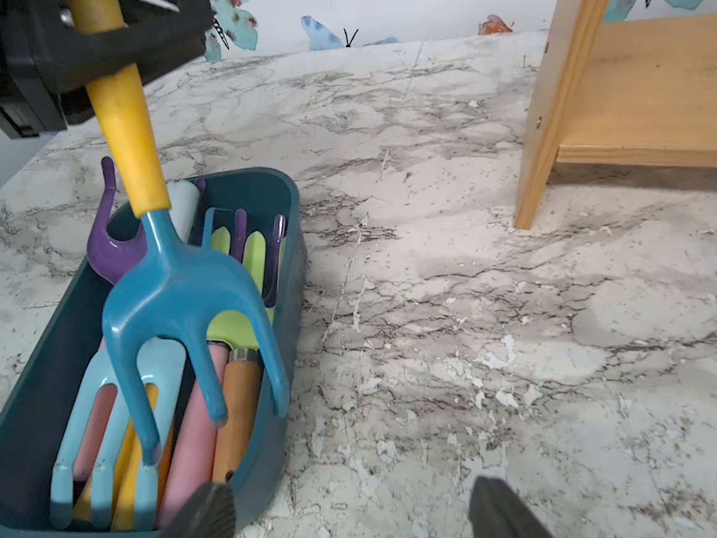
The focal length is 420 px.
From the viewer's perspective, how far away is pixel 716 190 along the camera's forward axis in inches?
12.37

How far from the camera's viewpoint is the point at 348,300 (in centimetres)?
31.5

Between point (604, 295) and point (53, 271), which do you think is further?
point (53, 271)

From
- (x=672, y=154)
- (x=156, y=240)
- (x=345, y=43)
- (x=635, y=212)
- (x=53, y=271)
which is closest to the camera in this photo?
(x=156, y=240)

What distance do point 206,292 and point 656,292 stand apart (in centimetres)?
27.6

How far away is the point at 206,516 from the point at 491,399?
202 mm

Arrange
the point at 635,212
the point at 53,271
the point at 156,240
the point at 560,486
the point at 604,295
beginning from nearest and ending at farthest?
the point at 156,240 < the point at 560,486 < the point at 604,295 < the point at 635,212 < the point at 53,271

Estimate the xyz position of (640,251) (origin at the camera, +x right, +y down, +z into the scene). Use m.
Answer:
(0.193, -0.011, 0.296)

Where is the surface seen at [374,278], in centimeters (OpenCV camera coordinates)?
(1.2, 0.7, 32.4)

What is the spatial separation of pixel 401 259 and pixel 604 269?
5.48 inches

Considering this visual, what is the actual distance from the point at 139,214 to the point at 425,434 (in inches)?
7.53

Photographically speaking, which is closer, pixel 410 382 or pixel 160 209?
pixel 160 209

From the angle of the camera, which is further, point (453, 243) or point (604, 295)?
point (453, 243)

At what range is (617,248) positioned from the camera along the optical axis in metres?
0.301

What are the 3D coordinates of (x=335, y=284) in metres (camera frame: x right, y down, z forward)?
(-0.019, 0.011, 0.327)

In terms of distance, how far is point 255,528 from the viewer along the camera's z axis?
0.760 feet

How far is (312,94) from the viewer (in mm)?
515

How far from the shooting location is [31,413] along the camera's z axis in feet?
0.768

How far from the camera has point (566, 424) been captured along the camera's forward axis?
23.7cm

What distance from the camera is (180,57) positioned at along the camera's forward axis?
187 millimetres

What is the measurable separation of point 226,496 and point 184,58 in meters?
0.176

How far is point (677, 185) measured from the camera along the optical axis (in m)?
0.324
